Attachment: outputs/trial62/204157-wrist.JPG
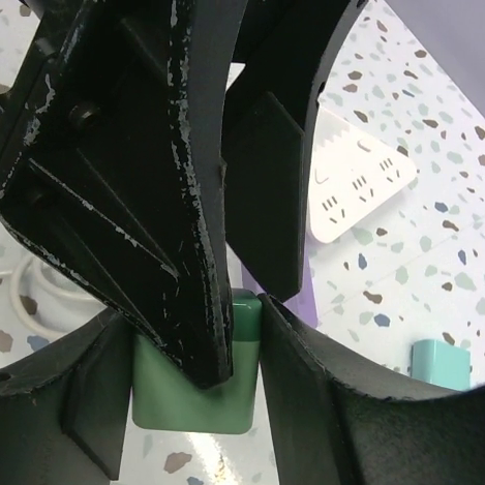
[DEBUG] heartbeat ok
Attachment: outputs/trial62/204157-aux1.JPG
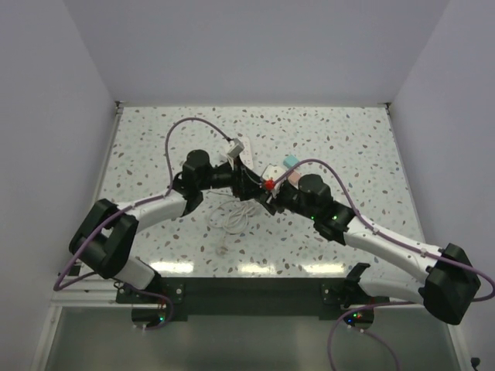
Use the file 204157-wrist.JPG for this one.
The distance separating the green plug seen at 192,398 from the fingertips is 3.5 cm.
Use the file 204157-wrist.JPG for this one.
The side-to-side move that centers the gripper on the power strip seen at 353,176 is 14.1 cm right.
